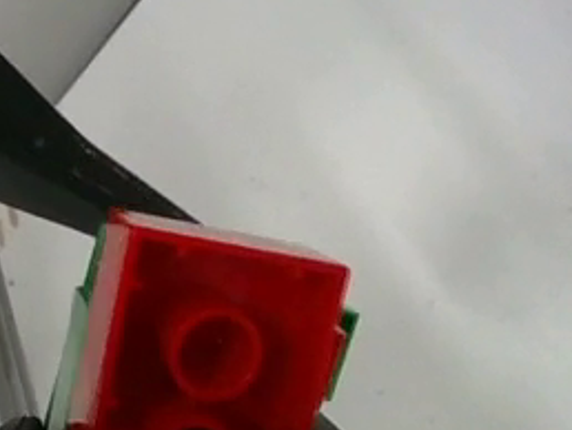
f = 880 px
Question: How much greater is the camera distance to the surface at (338, 54) than to the surface at (462, 366)? No need to be exact.
Answer: 0.11m

Question: Does the surface at (256, 103) appear deeper in the image than the surface at (504, 236)? True or false?
Answer: True

Question: I want to know how far the surface at (522, 58) is from the camera. No need to be exact.
Answer: 0.40m

Question: Identify whichever of the surface at (38, 408) and the surface at (21, 149) lies farther from the camera.
Answer: The surface at (38, 408)

Question: how far the surface at (522, 58) from the surface at (504, 236)
No need to be exact.
Answer: 0.08m

Question: Find the real distance, not the image one, between the surface at (256, 103) and the surface at (21, 149). No need to be exact.
Answer: 0.36m

